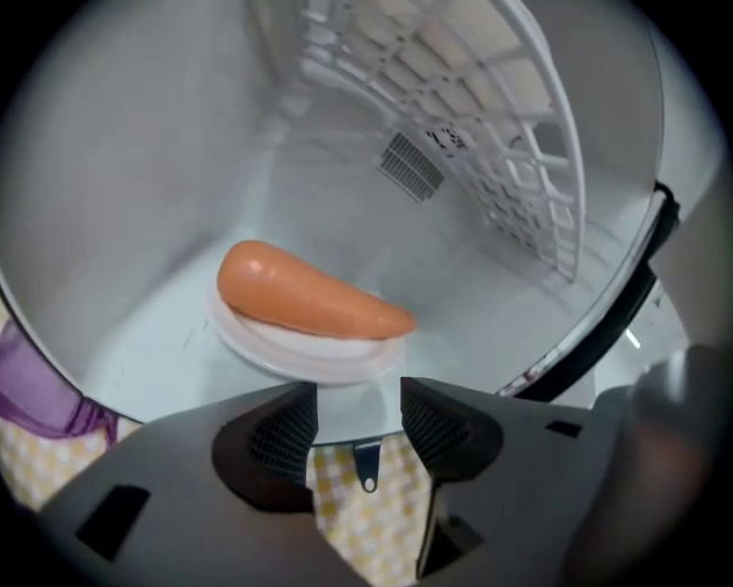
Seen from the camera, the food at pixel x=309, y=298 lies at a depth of 11.3 cm.
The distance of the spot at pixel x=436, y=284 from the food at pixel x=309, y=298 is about 23.7 cm.
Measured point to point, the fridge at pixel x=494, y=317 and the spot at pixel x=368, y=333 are 19.7 cm apart.
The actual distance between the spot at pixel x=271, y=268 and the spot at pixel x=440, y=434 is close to 12.6 cm.
